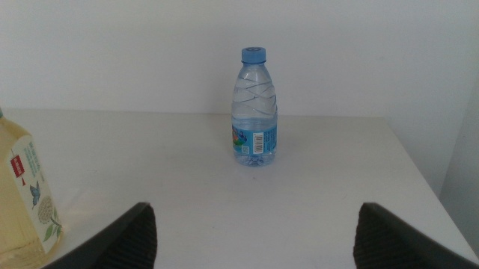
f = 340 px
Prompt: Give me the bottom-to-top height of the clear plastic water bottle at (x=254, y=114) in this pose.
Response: 0.163 m

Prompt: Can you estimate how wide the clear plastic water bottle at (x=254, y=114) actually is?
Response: 0.061 m

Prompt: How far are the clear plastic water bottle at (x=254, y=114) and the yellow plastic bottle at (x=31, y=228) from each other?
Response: 0.282 m

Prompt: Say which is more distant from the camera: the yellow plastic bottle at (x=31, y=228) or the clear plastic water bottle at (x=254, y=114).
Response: the clear plastic water bottle

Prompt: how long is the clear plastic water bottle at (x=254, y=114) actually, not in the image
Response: 0.167 m

